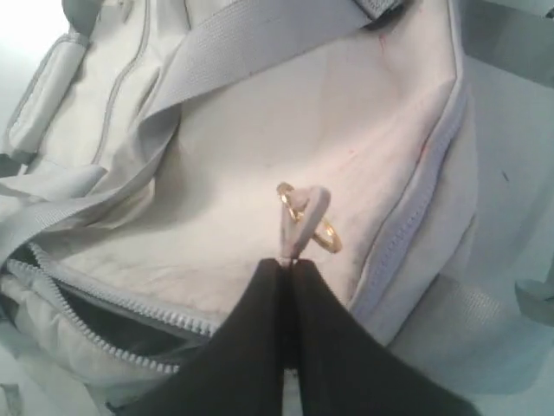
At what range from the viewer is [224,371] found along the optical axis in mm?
68

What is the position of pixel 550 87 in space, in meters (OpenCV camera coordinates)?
(0.181, -0.066, 0.284)

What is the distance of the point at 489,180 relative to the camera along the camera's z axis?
0.283m

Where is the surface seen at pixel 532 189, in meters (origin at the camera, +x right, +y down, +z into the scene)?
(0.164, 0.001, 0.275)

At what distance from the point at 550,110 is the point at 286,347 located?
26.4 centimetres

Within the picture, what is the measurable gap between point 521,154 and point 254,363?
0.892ft

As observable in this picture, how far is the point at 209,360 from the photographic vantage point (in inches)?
2.84

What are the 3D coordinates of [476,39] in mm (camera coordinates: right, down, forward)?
(142, -105, 306)

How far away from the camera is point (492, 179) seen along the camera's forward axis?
283mm

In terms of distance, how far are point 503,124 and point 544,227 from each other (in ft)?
0.236

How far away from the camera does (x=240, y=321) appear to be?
8.6cm

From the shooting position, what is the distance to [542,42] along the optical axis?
0.953ft

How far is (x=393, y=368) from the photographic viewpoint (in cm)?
6.7

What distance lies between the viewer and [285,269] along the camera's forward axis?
110 millimetres

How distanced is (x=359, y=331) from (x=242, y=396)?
2.9 cm

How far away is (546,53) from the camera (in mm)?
289

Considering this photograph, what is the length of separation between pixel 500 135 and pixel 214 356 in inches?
10.86
